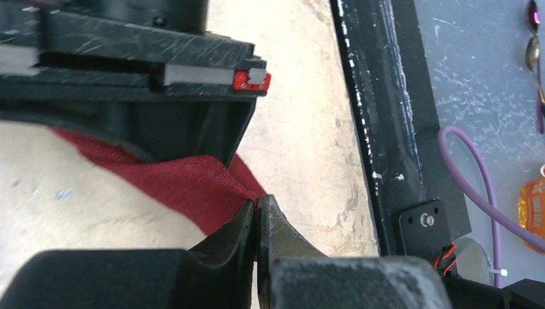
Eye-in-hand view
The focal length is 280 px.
> Guess how far the surface at (351, 174) is from the lens.
25.2 cm
> Depth reading at the surface at (287, 252)?
7.9 cm
> Estimate how far the surface at (90, 185) lies from the surface at (307, 83) in the physical scene.
17.8 cm
> In this picture, how far from the camera is the surface at (44, 20)?
6.9 cm
